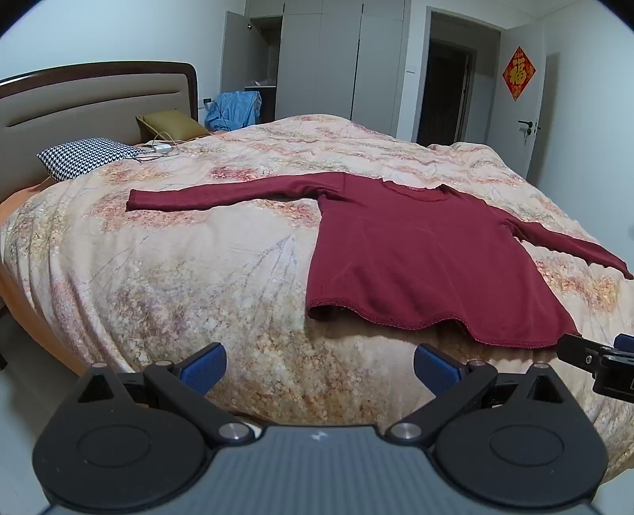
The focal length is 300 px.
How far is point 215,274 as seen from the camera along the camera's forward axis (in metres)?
0.336

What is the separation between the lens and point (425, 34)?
208.4 centimetres

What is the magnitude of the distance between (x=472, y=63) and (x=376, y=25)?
6.554ft

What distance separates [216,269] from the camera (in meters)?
0.341

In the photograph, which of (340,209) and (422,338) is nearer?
(422,338)

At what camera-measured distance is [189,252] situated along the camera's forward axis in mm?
362

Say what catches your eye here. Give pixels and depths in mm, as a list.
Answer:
- black-and-white checked pillow (88,156): 818 mm
- shiny mustard-yellow cushion (172,122): 1501 mm

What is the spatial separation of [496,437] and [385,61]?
3.246m

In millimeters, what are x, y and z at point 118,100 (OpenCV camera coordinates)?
(-1178, -1025, 1180)

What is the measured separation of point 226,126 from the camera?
96.78 inches

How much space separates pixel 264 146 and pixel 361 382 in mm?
1000

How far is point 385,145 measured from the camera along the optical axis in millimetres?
1379

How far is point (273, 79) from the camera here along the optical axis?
3122mm

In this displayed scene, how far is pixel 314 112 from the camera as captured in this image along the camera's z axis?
2778 millimetres

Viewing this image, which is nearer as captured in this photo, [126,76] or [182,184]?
[182,184]

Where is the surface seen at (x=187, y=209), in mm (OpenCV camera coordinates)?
(-239, -119, 481)

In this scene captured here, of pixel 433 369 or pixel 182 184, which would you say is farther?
pixel 182 184

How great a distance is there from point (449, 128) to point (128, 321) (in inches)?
189.36
